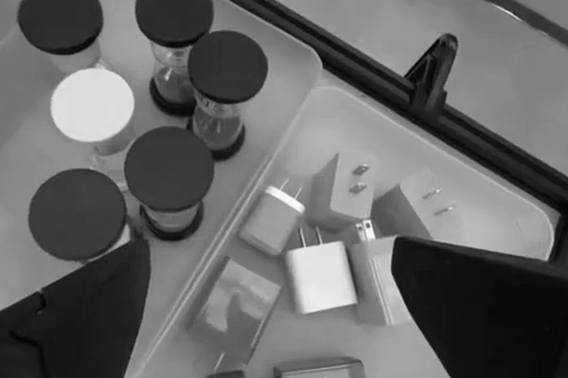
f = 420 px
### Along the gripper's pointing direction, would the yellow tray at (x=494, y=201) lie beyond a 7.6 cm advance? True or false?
true

